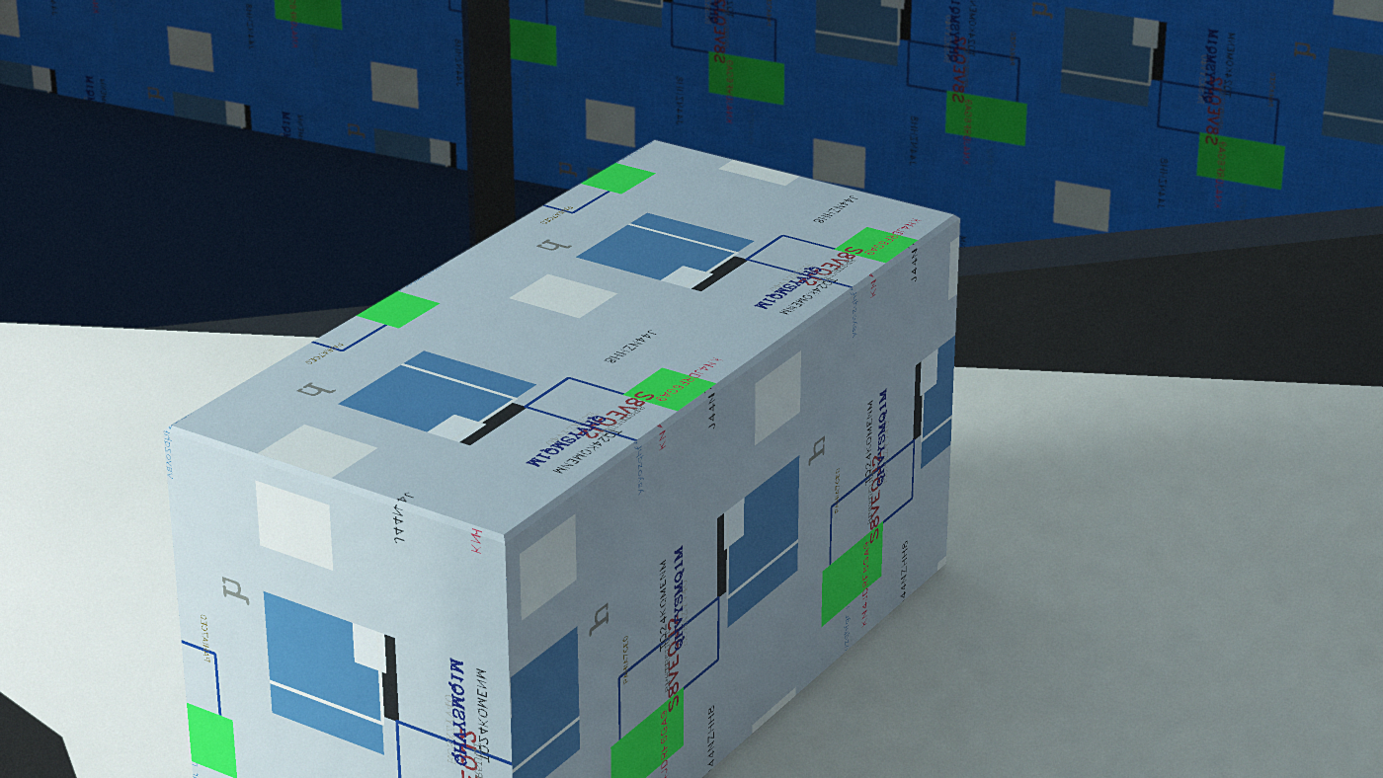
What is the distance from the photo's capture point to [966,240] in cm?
359.1

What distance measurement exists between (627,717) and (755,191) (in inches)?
4.27

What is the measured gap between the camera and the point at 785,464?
51.3 centimetres

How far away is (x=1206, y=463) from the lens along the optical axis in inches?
24.08

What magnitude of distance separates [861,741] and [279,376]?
0.377 ft

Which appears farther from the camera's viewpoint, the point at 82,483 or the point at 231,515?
the point at 82,483

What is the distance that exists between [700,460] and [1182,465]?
0.153 m

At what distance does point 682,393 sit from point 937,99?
3.075 meters

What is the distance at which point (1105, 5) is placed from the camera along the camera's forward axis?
340.0 centimetres

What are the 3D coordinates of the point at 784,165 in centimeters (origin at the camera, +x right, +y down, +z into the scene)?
(10.6, -25.5, 365.0)

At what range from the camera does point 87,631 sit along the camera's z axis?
557 millimetres

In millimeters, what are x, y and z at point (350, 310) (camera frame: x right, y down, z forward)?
(-101, -23, 943)

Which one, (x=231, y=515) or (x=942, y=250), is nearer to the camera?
(x=231, y=515)

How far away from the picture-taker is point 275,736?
1.606 feet

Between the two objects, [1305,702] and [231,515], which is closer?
[231,515]

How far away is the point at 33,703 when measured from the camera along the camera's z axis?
1.760 feet

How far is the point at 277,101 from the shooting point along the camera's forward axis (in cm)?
391.9
